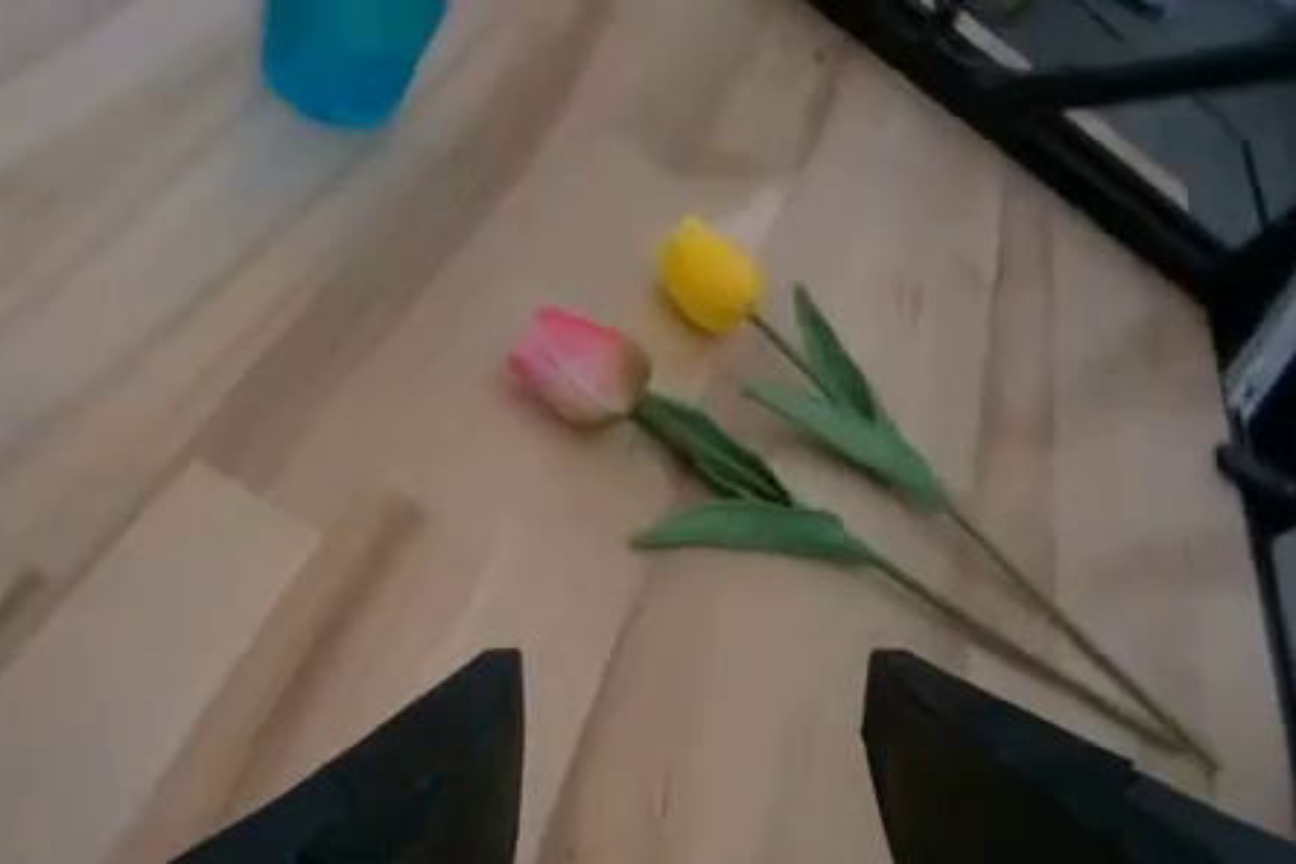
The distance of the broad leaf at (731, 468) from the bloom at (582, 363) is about 0.070 metres.
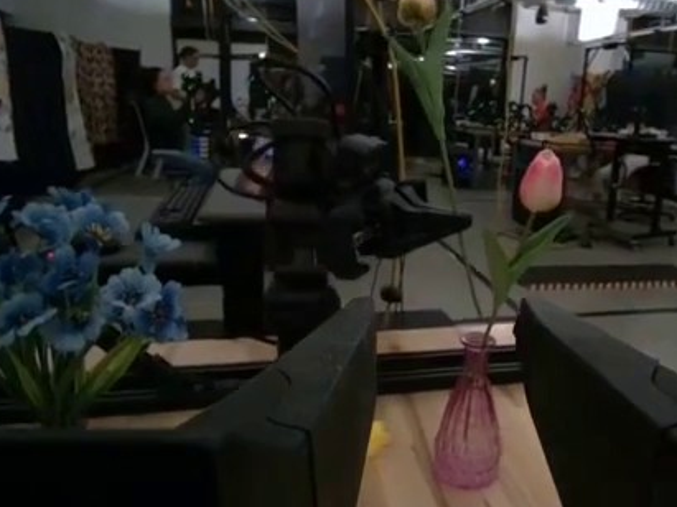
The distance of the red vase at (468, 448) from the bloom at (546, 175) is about 0.273 metres.
